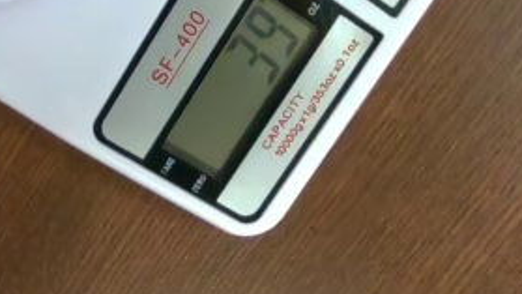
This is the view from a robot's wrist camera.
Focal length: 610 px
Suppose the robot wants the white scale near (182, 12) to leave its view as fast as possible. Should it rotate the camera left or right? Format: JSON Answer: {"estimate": "right"}
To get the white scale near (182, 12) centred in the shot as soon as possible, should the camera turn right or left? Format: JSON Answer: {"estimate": "left"}
